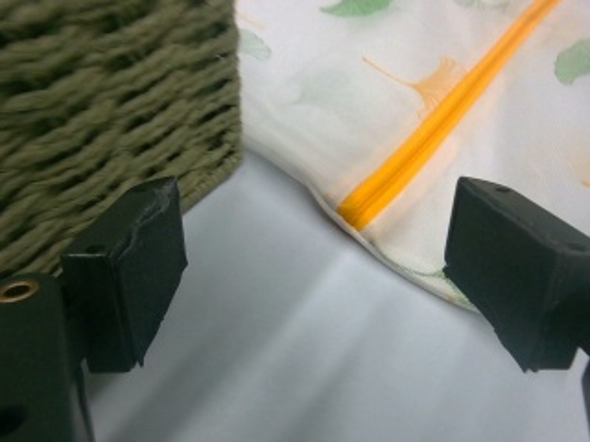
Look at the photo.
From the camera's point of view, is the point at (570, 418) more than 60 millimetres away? Yes.
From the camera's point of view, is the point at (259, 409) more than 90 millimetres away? Yes.
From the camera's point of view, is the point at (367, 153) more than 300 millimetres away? No.
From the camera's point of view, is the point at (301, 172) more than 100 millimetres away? Yes.
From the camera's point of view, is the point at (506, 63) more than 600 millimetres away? No.
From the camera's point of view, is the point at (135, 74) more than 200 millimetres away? No.
